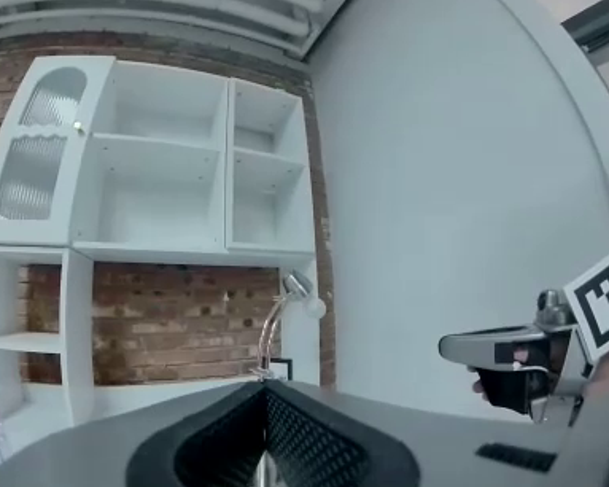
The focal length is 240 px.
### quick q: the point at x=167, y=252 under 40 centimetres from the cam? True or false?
False

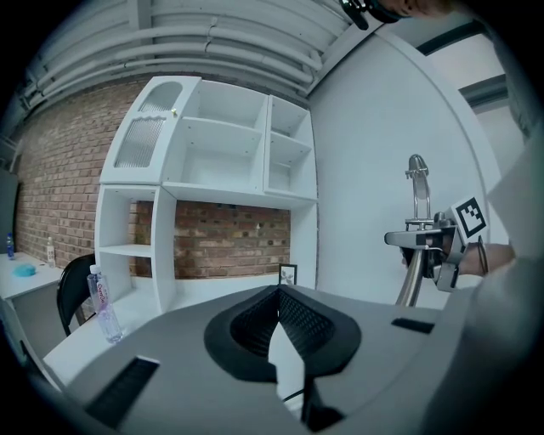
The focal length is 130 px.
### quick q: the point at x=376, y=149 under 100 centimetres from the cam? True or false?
True

